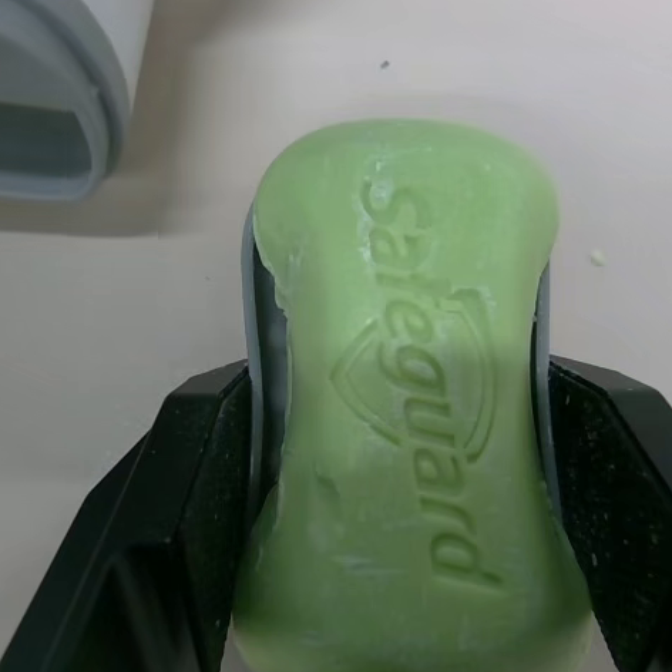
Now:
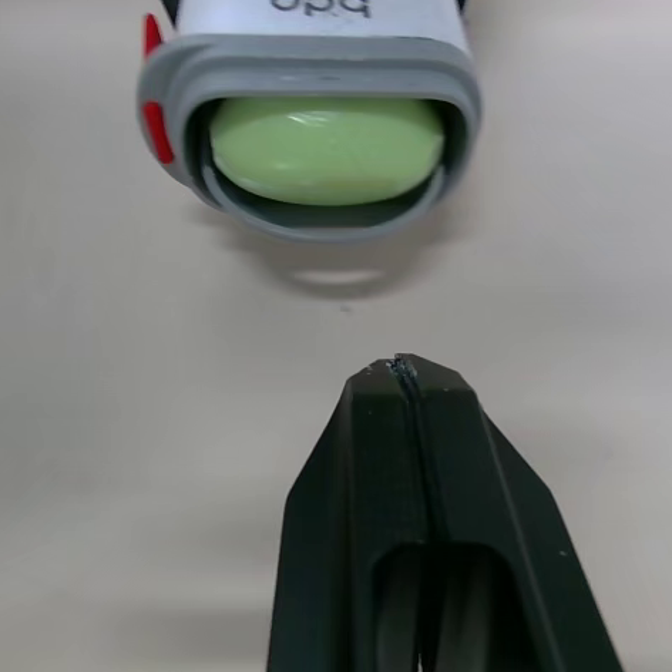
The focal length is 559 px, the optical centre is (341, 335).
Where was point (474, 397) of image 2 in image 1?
on the gripper
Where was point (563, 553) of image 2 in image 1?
on the gripper
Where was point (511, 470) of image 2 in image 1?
on the gripper
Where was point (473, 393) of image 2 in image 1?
on the gripper
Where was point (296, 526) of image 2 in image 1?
on the gripper
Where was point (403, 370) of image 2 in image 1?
on the gripper
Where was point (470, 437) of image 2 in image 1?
on the gripper
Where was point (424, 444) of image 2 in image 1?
on the gripper
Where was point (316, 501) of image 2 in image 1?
on the gripper
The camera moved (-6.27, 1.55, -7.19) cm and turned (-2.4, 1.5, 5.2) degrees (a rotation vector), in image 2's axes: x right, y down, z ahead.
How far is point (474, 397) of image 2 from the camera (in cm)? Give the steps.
Match in image 1: it moves with the camera, so can't triangulate
Depth by eye ≈ 7.4 cm
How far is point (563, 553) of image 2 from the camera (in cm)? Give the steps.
Match in image 1: it moves with the camera, so can't triangulate
Depth by eye ≈ 6.1 cm
